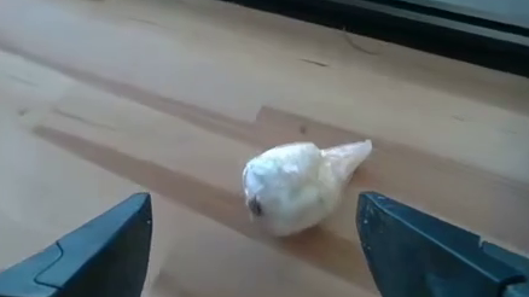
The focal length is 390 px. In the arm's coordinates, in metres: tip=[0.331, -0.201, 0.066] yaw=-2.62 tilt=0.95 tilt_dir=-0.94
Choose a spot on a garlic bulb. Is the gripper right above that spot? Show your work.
Garlic bulb: at (296, 186)
Going straight down, the gripper lands at: (274, 276)
Offset right in the picture ≈ 0.012 m
Offset up in the picture ≈ 0.025 m
Picture right, in the arm's axes = (cos(yaw), sin(yaw)) = (cos(-2.62), sin(-2.62)) = (-0.867, -0.498)
Picture up, in the arm's axes = (-sin(yaw), cos(yaw)) = (0.498, -0.867)
Move = offset right × picture right + offset up × picture up = 0.012 × (-0.867, -0.498) + 0.025 × (0.498, -0.867) = (0.002, -0.028) m
New position = tip + move = (0.331, -0.201) + (0.002, -0.028) = (0.333, -0.229) m
Length of the move = √(0.002² + (-0.028)²) = 0.028 m
Lined up (within 0.02 m)? 0.028 ≥ 0.02, so no
